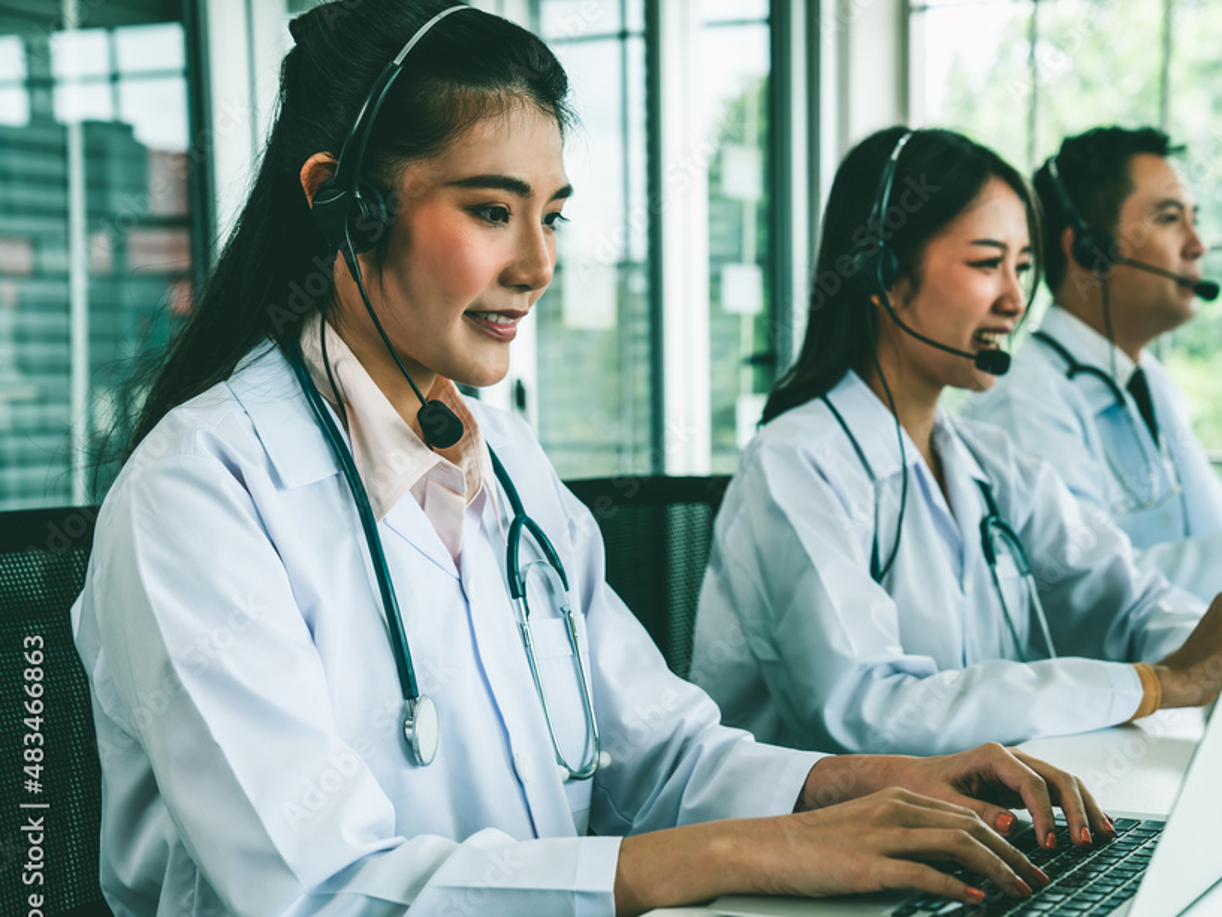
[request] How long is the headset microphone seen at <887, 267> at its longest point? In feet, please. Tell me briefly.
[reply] Best guess, 0.6 feet.
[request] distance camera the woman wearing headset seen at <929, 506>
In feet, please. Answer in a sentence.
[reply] Its depth is about 5.1 feet.
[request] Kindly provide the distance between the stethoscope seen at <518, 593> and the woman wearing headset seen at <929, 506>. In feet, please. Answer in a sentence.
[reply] I'd say 1.5 feet.
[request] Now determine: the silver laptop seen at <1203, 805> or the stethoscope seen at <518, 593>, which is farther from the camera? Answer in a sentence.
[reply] The stethoscope is more distant.
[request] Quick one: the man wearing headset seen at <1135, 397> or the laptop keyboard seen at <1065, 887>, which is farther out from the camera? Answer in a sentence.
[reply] I'd go with the man wearing headset.
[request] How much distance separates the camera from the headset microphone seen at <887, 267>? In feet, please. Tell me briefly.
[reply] 5.2 feet or so.
